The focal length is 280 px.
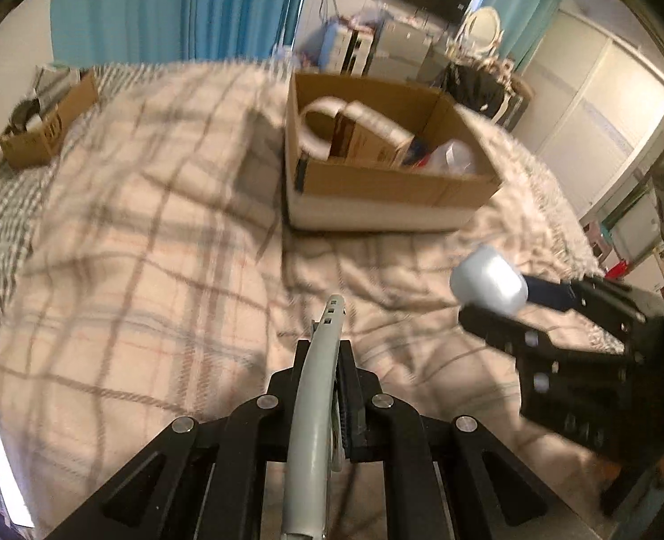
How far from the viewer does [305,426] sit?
6.2 cm

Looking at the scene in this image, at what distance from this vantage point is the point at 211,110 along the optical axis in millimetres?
273

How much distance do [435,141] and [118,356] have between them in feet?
1.476

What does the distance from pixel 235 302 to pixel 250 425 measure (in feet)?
0.391

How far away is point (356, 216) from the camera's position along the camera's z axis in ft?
0.847

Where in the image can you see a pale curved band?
[318, 121]

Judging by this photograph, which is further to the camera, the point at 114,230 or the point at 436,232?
the point at 436,232

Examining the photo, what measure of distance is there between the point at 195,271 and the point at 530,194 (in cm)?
60.5

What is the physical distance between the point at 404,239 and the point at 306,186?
0.452ft

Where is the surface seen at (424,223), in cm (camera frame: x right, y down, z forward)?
(10.1, -5.1, 28.4)

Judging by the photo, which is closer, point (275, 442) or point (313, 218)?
point (275, 442)

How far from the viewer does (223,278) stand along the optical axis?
18.3 centimetres

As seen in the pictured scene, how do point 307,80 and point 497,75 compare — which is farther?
point 497,75

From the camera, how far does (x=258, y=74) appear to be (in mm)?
352

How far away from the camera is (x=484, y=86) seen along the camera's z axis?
113.2 cm

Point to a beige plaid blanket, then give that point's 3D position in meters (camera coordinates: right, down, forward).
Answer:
(153, 241), at (-0.129, -0.021, 0.168)

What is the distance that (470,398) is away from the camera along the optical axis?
173 mm

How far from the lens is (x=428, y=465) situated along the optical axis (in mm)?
51

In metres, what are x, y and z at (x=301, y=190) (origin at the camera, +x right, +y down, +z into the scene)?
(-0.025, -0.065, 0.220)
